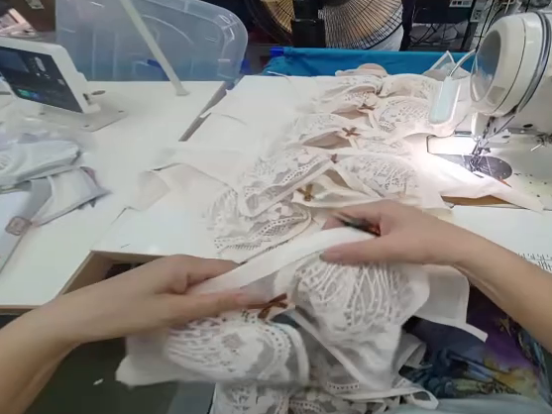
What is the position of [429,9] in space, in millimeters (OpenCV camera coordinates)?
(787, -1388, 1373)

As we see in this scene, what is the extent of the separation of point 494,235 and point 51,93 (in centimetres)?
73.4

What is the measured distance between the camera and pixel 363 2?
755mm

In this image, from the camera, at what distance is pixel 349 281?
24.6cm

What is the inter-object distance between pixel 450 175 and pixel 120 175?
1.522 ft

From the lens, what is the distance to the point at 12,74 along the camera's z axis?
62.7 centimetres

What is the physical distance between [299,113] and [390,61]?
44.0 centimetres

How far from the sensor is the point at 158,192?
46.7cm

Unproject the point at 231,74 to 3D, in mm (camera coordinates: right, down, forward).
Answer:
(-109, -452, 813)

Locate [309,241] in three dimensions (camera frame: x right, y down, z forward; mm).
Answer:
(29, 37, 261)

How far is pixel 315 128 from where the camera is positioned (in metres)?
0.453

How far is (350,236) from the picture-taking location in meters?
0.253

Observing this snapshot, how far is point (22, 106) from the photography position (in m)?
0.704

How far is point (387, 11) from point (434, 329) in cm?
101.9

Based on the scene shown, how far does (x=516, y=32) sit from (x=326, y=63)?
2.215ft

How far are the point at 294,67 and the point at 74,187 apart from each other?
62.3 cm

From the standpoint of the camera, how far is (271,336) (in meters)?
0.259

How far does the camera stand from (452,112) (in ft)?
0.973
